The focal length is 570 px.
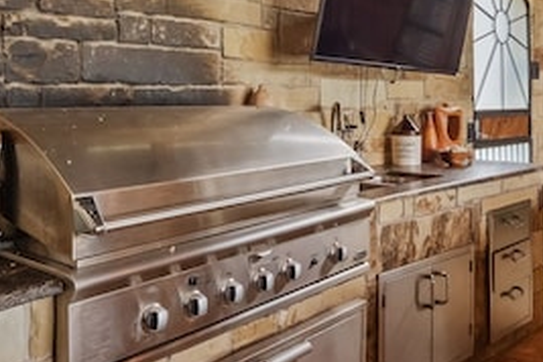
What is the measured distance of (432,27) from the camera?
311cm

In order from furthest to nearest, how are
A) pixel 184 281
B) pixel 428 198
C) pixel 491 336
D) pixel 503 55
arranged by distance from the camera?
pixel 503 55 → pixel 491 336 → pixel 428 198 → pixel 184 281

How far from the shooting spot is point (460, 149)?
128 inches

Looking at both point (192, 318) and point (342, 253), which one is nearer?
point (192, 318)

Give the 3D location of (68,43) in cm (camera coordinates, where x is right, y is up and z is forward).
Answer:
(-68, 46, 185)

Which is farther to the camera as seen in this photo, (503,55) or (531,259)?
(503,55)

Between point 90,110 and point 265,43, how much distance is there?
104cm

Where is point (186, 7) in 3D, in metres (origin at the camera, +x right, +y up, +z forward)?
(-0.34, 0.69, 2.17)

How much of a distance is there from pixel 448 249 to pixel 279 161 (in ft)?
3.65

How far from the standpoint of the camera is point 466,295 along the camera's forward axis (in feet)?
8.83

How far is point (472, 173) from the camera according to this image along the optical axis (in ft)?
9.33

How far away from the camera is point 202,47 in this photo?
2.26 meters

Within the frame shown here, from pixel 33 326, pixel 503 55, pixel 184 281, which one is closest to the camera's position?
pixel 33 326

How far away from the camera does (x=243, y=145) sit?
1804 mm

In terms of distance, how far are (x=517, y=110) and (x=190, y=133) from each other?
3.65 m

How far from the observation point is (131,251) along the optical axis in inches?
53.9

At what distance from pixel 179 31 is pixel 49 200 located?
105cm

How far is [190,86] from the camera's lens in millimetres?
2233

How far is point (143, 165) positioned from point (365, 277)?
1.00m

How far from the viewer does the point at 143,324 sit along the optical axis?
1.38 meters

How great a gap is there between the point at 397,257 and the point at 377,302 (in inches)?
7.7

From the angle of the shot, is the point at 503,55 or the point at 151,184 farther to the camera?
the point at 503,55

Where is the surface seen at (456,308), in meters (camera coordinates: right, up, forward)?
(0.82, -0.54, 2.64)
